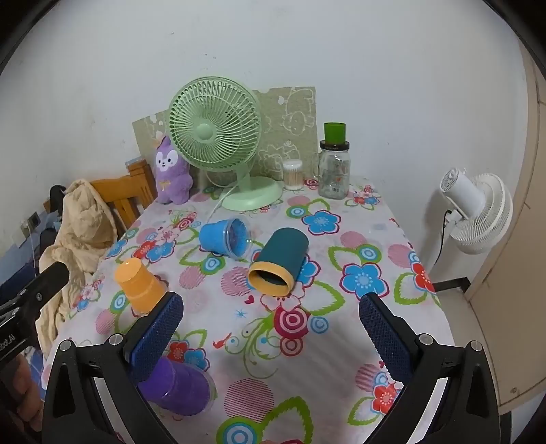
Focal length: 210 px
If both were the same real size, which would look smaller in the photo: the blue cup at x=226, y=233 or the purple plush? the purple plush
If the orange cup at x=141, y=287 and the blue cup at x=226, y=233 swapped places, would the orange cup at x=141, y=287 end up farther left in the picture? no
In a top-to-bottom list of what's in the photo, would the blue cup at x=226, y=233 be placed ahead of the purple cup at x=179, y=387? yes
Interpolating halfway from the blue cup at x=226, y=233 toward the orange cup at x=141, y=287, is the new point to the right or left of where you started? left
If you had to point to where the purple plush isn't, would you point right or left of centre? right
